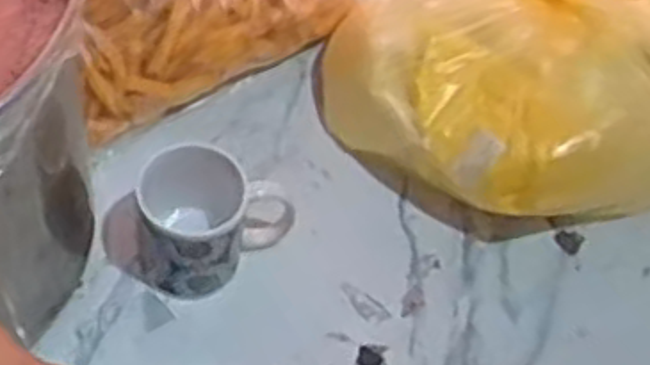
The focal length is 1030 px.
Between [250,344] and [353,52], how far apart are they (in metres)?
0.246

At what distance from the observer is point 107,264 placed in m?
0.793

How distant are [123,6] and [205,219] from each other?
0.595ft

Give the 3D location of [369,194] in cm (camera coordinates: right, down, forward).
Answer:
(3.6, 1.0, 86.1)

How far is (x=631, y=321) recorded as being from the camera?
82.9 cm

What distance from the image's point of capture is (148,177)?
767 millimetres

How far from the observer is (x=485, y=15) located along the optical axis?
32.17 inches

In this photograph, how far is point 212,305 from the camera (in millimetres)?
779

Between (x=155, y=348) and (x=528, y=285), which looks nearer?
(x=155, y=348)

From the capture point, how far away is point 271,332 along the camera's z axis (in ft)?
2.550

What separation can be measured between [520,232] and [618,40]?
173 millimetres

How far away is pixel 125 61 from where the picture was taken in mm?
806

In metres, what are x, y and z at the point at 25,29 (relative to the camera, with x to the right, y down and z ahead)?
(-0.153, -0.078, 0.512)

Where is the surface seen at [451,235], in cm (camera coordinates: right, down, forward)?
(10.1, 4.3, 85.1)

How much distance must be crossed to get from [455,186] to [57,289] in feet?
1.042

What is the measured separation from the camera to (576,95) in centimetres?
78.1

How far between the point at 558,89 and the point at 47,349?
1.393 ft

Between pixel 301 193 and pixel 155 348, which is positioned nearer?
pixel 155 348

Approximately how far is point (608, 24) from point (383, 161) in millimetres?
204

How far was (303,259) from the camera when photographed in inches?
32.07
